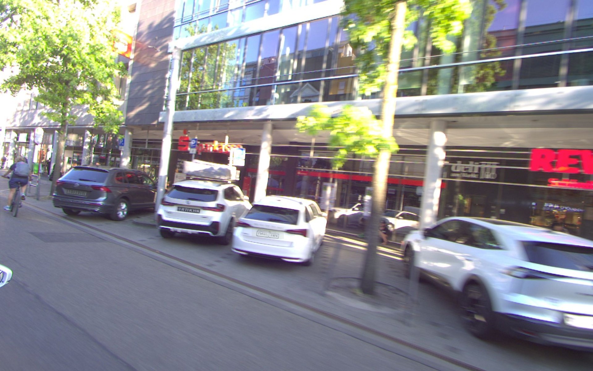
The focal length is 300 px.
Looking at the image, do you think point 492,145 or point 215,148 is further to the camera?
point 215,148

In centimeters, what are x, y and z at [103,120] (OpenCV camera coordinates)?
(-887, -322, 1393)

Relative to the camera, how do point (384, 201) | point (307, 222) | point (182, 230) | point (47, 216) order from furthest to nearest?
point (47, 216), point (182, 230), point (307, 222), point (384, 201)

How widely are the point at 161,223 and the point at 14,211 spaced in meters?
4.44

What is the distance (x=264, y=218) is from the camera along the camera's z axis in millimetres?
6362

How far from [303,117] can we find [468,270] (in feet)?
11.7

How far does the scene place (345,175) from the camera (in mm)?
13481

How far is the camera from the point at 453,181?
11.2 meters

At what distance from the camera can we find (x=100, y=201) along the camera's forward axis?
9.09 meters

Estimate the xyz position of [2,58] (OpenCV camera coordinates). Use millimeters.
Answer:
(-11051, -4846, 11395)

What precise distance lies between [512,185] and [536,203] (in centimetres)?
98

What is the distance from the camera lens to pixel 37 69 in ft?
40.6

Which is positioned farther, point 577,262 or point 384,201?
point 384,201

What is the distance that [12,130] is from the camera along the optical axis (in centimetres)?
2878

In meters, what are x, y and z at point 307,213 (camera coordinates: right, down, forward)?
(0.22, 0.44, 7.18)

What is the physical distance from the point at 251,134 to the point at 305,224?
900cm

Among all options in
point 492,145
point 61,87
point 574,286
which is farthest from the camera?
point 61,87

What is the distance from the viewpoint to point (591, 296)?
11.3 feet

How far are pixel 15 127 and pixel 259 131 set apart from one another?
27.9 m

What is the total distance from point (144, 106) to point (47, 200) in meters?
6.39

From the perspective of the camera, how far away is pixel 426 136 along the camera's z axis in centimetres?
1038

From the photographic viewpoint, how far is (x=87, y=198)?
29.6 ft

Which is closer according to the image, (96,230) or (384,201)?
(384,201)
